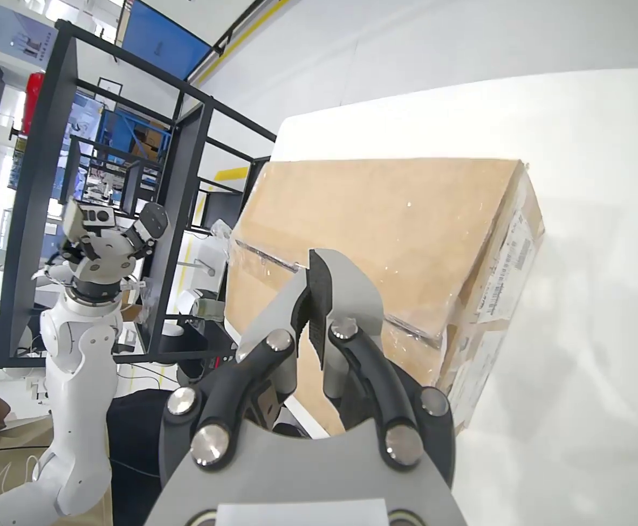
How far away from the viewer does the single plain brown cardboard box seen at x=385, y=214 sit? Round it. Tell me briefly. Answer: Close to 8 in.
How far are the single plain brown cardboard box seen at x=385, y=214 and the point at x=301, y=142 from each other? Round it. Tell me briefly. Answer: About 19 in, straight-line.
the point at x=268, y=82 further than 180 in from cam Answer: no
Can you tell how far the point at x=336, y=67 is from the camera? Round it. Answer in a sentence. Answer: That's 60 in.
From the camera's point of view, which is nearer: the point at x=570, y=491 or the point at x=301, y=142? Answer in a sentence. Answer: The point at x=570, y=491 is closer to the camera.
Need depth of the point at x=350, y=314 from the camera. Round it. Answer in a sentence. Answer: Its depth is about 3 in.
Depth to the point at x=507, y=480, please. Round it. Tell me briefly. Answer: About 10 in from the camera.
